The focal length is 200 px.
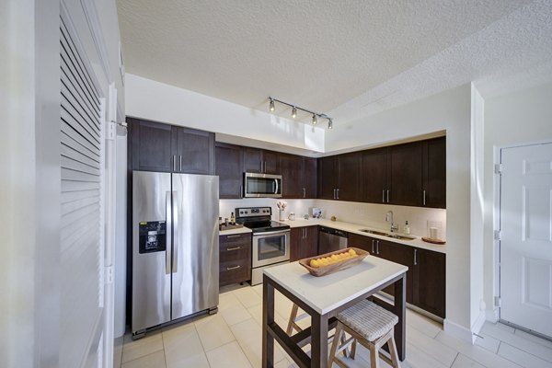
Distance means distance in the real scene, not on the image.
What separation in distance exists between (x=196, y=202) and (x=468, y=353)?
3084 mm

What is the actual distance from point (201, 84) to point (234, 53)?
0.68 metres

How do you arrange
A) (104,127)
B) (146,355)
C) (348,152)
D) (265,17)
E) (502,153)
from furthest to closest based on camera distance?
(348,152)
(502,153)
(146,355)
(265,17)
(104,127)

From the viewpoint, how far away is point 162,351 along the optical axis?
1863mm

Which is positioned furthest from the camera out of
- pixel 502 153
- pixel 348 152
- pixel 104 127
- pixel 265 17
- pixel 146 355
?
pixel 348 152

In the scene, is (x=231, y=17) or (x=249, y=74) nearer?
(x=231, y=17)

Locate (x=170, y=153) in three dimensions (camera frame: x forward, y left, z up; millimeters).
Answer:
(2268, 1202, 352)

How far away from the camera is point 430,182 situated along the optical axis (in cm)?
251

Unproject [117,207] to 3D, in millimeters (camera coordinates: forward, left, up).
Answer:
(1956, 1563, -231)

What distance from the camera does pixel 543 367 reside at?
1.71 metres

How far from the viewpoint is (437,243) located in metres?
2.49

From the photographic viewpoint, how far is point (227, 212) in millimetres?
3432

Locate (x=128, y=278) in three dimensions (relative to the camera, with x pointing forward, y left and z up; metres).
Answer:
(2.05, 1.53, -0.98)

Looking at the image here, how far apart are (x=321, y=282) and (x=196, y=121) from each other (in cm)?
217

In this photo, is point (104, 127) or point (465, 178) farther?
point (465, 178)

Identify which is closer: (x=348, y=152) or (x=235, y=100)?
(x=235, y=100)

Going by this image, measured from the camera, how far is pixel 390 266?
5.78 feet

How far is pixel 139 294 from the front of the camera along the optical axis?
202 centimetres

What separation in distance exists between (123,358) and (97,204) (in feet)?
5.92

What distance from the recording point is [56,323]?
16.3 inches

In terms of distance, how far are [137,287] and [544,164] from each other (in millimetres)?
4328

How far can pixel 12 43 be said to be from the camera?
0.95 feet

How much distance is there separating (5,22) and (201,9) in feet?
4.49
